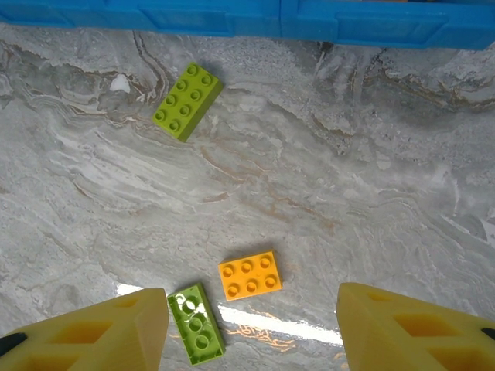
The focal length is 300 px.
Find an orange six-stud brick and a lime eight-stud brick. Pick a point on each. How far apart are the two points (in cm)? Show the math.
Orange six-stud brick: pixel (249, 276), depth ~ 24.9 cm
Lime eight-stud brick: pixel (186, 102), depth ~ 26.4 cm
Offset in the image plane ~ 15.8 cm
Depth offset = 26.4 - 24.9 = 1.5 cm
Distance = sqrt(offset in the image plane**2 + depth offset**2) = sqrt(15.8**2 + 1.5**2) = 15.9 cm
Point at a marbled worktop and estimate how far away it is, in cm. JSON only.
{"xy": [348, 193], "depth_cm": 25.8}
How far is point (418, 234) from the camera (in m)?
0.25
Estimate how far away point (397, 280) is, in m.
0.25
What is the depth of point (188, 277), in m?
0.28
